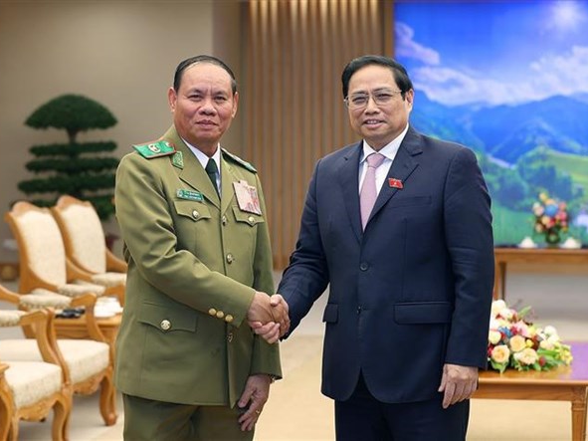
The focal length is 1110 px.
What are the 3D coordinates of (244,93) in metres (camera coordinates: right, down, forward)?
(-0.63, -1.62, 14.08)

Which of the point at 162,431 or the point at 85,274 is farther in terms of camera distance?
the point at 85,274

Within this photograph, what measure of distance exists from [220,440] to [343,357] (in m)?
0.39

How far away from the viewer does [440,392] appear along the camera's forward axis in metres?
2.86

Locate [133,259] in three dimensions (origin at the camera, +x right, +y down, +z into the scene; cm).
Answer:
(-41, 10, 284)

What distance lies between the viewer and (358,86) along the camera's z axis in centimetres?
293

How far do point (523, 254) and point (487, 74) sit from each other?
483 cm

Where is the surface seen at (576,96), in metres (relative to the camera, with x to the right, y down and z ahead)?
(3.43, -1.51, 13.45)

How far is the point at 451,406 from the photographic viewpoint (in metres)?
2.88

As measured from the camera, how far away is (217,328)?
2906mm

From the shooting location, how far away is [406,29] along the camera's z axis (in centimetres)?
1384

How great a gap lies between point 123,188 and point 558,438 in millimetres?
3307

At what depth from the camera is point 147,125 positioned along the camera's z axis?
1290cm

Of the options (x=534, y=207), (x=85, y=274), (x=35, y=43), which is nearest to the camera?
(x=85, y=274)

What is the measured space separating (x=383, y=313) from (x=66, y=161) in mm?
9721

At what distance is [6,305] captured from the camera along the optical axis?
34.8ft

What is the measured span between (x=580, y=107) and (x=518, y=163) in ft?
3.28

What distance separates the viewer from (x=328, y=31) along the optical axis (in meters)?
13.7

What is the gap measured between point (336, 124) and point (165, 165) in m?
11.1

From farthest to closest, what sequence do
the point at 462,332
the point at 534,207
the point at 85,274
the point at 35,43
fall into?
the point at 35,43
the point at 534,207
the point at 85,274
the point at 462,332

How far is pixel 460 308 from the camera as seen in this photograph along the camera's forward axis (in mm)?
2807

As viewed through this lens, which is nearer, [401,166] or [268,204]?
[401,166]

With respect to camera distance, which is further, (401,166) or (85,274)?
(85,274)
